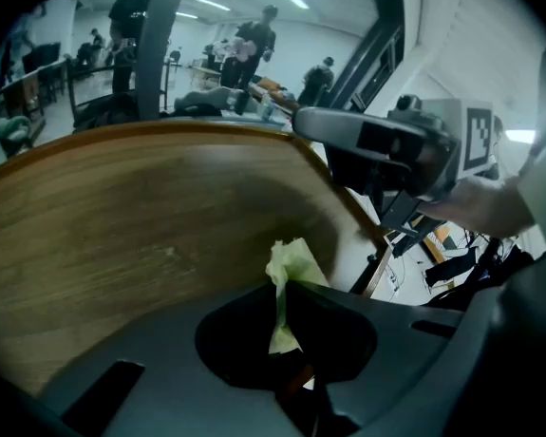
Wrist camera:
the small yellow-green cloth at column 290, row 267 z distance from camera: 0.108 m
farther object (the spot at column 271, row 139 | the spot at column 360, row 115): The spot at column 271, row 139
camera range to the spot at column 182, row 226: 0.110 m
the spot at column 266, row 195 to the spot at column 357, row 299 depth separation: 0.105 m
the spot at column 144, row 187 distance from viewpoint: 0.109 m
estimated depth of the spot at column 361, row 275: 0.158 m
